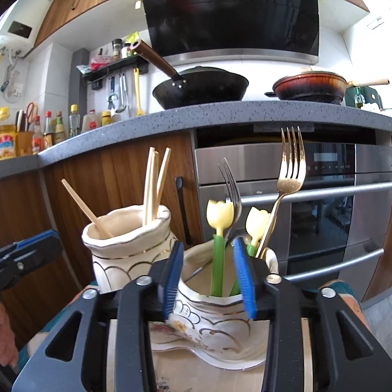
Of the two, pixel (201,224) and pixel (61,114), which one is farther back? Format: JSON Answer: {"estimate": "pixel (61,114)"}
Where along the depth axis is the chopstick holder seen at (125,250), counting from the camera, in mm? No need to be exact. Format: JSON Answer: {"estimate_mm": 120}
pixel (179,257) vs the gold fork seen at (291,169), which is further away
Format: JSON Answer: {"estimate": "gold fork seen at (291,169)"}
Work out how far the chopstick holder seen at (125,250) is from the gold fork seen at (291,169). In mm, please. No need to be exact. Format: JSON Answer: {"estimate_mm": 147}
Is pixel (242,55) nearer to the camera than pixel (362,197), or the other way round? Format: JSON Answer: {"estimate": "pixel (362,197)"}
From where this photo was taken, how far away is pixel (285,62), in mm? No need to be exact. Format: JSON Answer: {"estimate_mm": 737}
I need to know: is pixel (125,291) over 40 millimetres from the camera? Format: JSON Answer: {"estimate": true}
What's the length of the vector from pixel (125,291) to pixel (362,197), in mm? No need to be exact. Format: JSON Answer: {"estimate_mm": 539}
